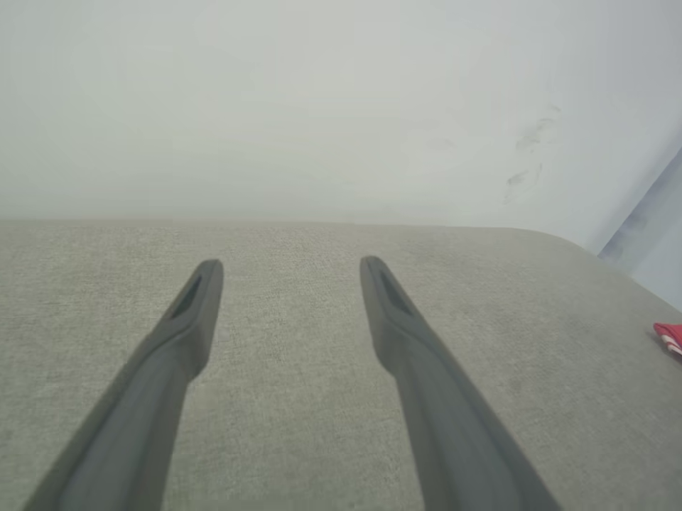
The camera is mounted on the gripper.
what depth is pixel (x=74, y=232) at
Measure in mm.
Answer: Around 274 mm.
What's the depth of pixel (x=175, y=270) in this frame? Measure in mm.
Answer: It's about 261 mm away.
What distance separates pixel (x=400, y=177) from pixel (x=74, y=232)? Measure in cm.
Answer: I get 51.0 cm.
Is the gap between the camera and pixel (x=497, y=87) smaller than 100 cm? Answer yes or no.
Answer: yes
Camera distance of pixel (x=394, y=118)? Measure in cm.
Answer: That's 56.6 cm.
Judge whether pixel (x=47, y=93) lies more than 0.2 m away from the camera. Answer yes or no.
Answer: yes
